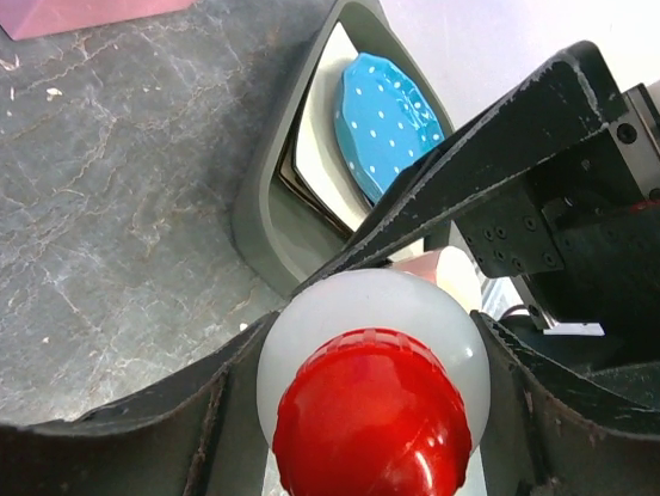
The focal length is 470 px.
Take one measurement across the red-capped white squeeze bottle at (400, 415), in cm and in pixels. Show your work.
Real span ≈ 5.5 cm
Endpoints: (257, 403), (484, 423)
Span in pixels = √((484 − 257)² + (423 − 403)²) = 228 px
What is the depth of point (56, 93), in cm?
29.5
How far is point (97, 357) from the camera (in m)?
0.284
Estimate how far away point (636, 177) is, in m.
0.132
